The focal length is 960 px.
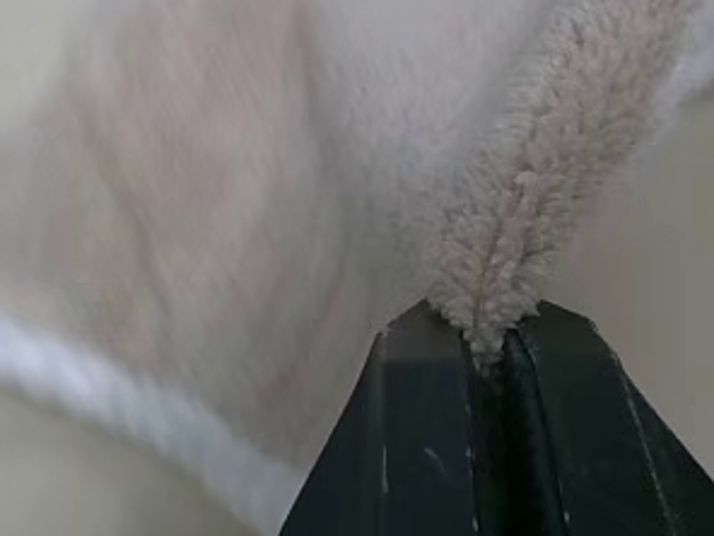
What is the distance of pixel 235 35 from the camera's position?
19.3cm

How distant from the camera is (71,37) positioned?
225 mm

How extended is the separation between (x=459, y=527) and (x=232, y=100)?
0.443 feet

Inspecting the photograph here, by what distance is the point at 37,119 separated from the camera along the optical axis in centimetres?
20.8

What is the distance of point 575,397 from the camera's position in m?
0.073

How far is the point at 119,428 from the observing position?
16.1 cm

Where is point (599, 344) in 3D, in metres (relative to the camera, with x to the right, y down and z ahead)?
(0.020, 0.006, 0.078)

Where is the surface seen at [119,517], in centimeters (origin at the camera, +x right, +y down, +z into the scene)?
(-3.8, 4.0, 15.5)

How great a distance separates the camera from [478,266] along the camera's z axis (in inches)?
3.30

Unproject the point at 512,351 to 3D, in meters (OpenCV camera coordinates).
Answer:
(0.013, 0.007, 0.079)

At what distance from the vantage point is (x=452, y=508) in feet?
0.213

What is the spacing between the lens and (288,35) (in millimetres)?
186

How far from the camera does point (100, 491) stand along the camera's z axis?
0.160 metres
